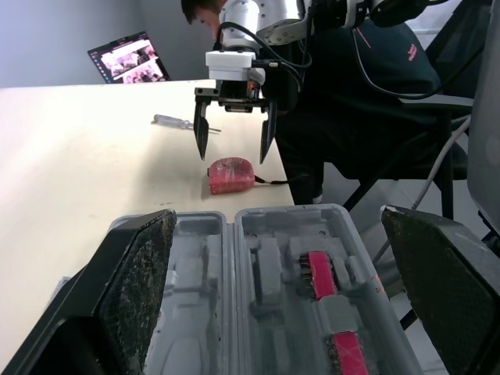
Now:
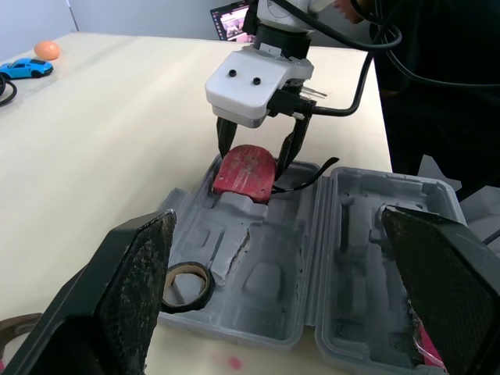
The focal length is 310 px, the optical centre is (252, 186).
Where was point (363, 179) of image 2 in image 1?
[267, 217]
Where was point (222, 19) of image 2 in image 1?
[103, 59]
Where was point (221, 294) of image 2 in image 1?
out of view
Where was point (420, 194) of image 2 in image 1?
[321, 220]
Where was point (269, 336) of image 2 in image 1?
out of view
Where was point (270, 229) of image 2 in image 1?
[183, 295]
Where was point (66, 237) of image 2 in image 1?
out of view
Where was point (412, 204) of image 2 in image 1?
[317, 231]
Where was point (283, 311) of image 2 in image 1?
out of view
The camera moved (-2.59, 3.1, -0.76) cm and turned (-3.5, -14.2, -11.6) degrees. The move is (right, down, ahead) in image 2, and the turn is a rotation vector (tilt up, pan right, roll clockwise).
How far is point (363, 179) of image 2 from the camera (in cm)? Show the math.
In image 1: (267, 217)
Lens distortion: small
With the camera's turn undone = (267, 217) rotated by (3.5, 14.2, 11.6) degrees = (341, 209)
Shift in y = 209 - 179 = 30 px
Pixels from centre = 209 - 186 = 23 px
Depth = (focal length × move down - pixels from centre × move ahead) / shift = (310 × 3.1 - 23 × (-0.76)) / 30 = (961 - (-17.48)) / 30 = 978.48 / 30 = 32.6 cm
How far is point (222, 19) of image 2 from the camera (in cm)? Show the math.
In image 1: (103, 59)
Lens distortion: small
With the camera's turn undone = (103, 59) rotated by (3.5, 14.2, 11.6) degrees = (214, 28)
Shift in y = 28 - 19 = 9 px, too small to triangulate
Depth by eye ≈ 98.2 cm
